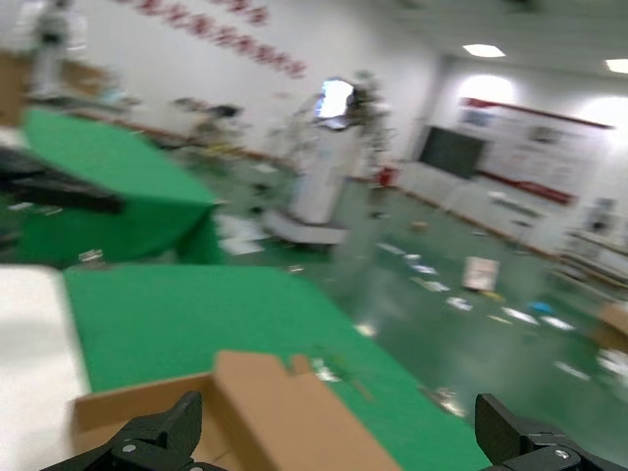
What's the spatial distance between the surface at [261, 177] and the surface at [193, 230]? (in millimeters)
4391 mm
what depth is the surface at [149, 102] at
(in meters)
5.586 m
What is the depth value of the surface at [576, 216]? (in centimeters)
631.4 cm
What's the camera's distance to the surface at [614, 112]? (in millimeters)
6046 mm
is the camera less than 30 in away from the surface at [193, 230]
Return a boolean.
False
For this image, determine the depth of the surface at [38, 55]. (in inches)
146.1 in
